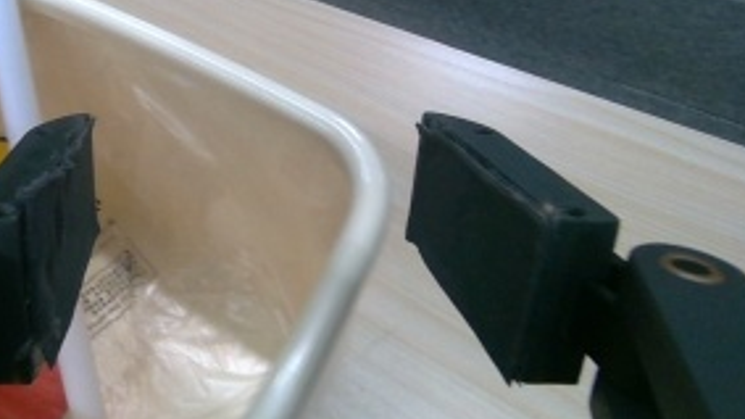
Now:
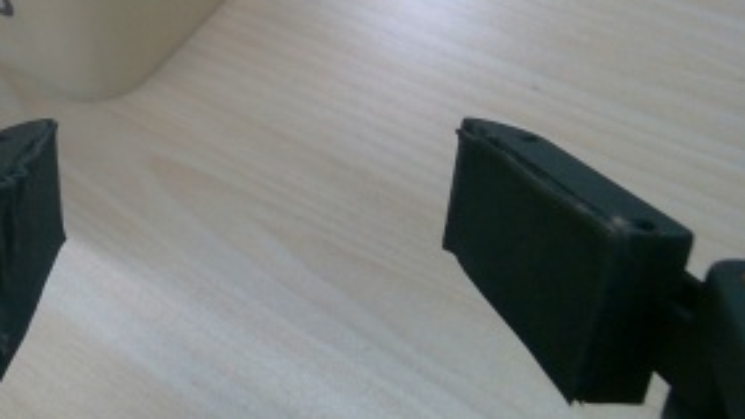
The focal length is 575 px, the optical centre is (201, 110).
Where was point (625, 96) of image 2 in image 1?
out of view
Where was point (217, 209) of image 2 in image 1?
out of view
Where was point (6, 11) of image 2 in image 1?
out of view
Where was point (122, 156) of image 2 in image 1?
out of view
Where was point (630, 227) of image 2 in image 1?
on the gripper
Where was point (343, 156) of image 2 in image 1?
out of view
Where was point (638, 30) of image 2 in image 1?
out of view
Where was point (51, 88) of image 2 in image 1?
out of view
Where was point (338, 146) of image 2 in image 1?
out of view
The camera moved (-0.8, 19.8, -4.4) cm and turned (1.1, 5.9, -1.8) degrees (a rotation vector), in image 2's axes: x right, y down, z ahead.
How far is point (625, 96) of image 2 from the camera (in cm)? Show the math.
In image 1: out of view, so can't triangulate
Depth by eye ≈ 24.1 cm
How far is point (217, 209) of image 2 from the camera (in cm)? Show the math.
In image 1: out of view, so can't triangulate
Depth by eye ≈ 20.8 cm
